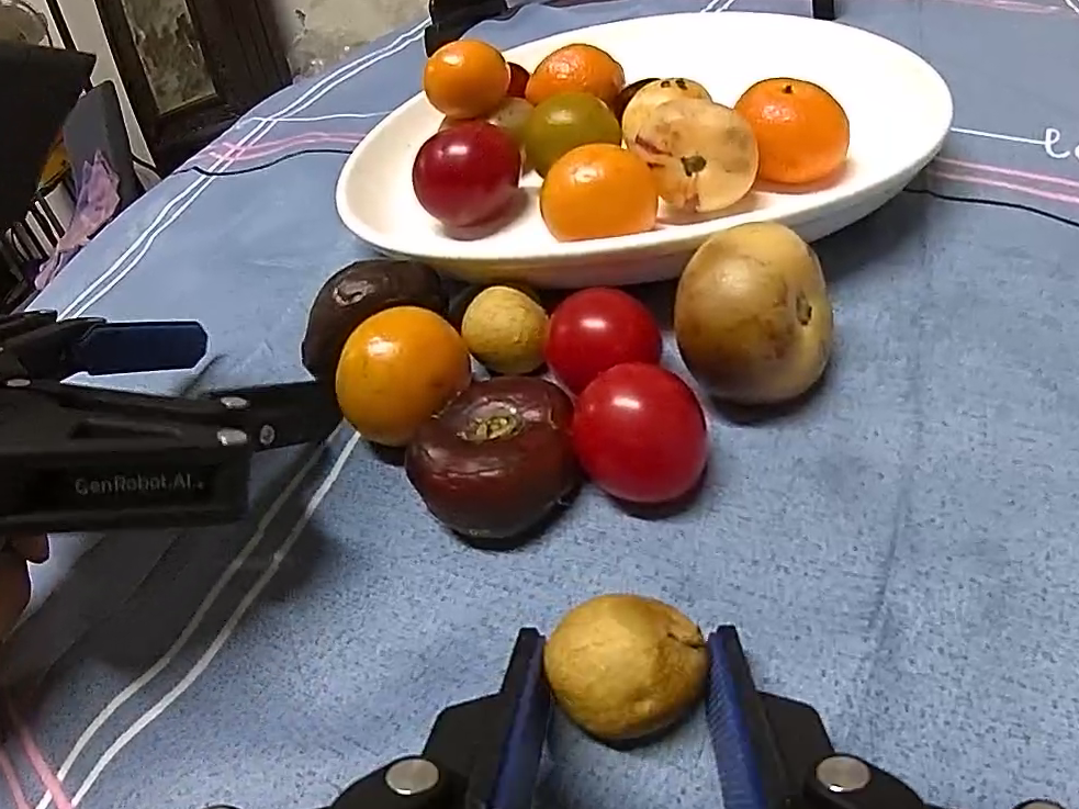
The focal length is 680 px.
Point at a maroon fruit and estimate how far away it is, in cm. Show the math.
Position in the image: (490, 458)
Edge pixels: (433, 515), (572, 401)
Size in the image = √((572 - 433)² + (515 - 401)²) = 180 px
True size ≈ 4.2 cm
Distance from the camera = focal length · true size / size in the image = 680 · 4.2 / 180 = 15.9 cm
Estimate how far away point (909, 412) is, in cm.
16.0
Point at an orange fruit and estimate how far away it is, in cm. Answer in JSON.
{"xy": [400, 373], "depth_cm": 16.1}
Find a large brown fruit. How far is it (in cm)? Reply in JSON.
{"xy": [755, 312], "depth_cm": 14.2}
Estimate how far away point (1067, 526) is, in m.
0.130
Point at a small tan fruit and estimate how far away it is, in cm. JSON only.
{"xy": [624, 664], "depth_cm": 10.7}
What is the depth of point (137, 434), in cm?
11.7
